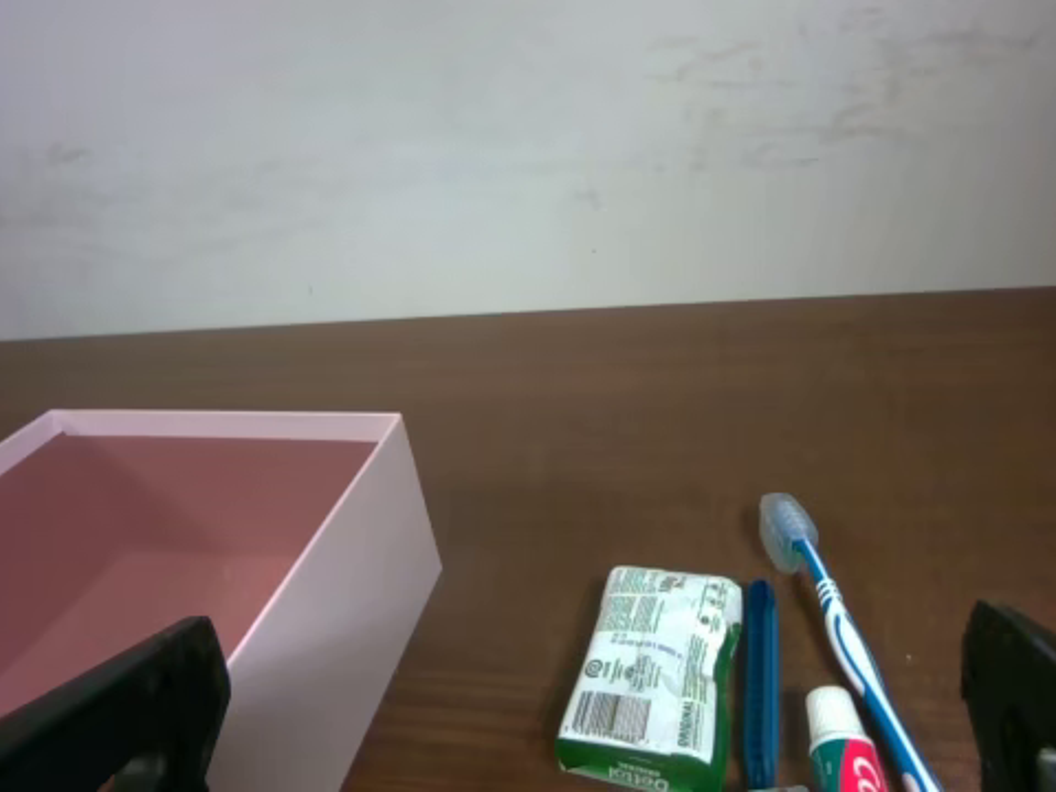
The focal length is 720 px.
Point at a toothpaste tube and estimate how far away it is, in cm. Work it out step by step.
Position in the image: (852, 749)
Edges: (810, 749), (866, 736)
Size in pixels = √((866 − 810)² + (749 − 736)²) = 57 px
Physical size ≈ 1.8 cm
Depth = focal length × physical size / size in pixels = 720 × 1.8 / 57 = 22.7 cm
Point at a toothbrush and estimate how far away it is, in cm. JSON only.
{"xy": [784, 526], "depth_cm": 32.8}
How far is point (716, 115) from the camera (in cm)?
53.9
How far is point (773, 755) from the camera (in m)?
0.25
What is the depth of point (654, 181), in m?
0.57
